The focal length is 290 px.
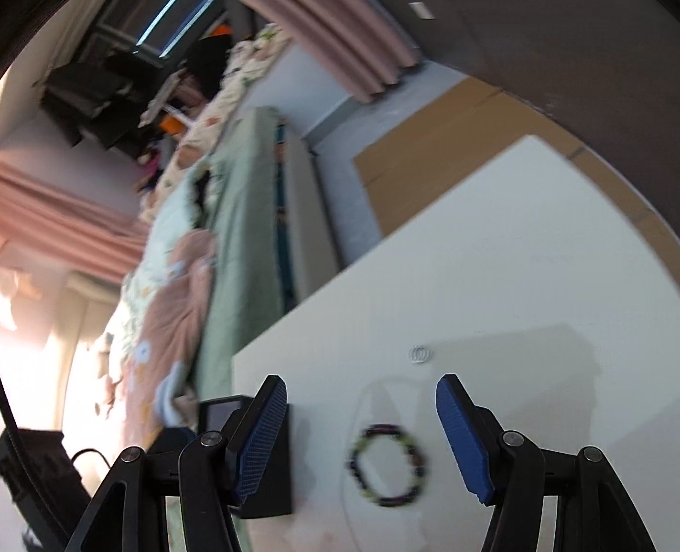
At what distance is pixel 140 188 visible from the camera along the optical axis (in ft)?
5.99

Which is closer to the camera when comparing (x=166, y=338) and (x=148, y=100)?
(x=166, y=338)

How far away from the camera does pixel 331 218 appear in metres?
1.14

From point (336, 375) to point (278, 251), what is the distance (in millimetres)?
476

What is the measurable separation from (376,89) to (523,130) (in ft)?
2.70

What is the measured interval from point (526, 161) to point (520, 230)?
64mm

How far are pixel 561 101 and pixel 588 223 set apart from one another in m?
0.68

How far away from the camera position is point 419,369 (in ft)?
0.62

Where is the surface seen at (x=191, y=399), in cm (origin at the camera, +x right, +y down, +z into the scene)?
(-24.9, 19.6, 41.0)

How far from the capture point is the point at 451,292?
7.63 inches

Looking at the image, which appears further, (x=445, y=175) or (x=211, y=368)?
(x=445, y=175)

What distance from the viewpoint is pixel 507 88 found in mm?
727

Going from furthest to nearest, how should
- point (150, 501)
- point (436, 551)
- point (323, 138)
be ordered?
point (323, 138) → point (436, 551) → point (150, 501)

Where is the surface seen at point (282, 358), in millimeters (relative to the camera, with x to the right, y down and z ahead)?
(-62, 86, 298)

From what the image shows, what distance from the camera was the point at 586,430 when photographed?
97mm

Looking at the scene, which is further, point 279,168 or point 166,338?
point 279,168

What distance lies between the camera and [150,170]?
1894 millimetres

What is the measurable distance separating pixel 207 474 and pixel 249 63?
1.63m

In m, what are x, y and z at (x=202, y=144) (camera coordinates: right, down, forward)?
(-0.767, -0.742, 1.399)

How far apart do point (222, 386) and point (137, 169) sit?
2.44 meters

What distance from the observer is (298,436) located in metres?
0.24

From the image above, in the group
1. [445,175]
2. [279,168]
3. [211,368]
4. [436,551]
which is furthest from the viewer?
[279,168]

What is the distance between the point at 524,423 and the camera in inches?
4.91
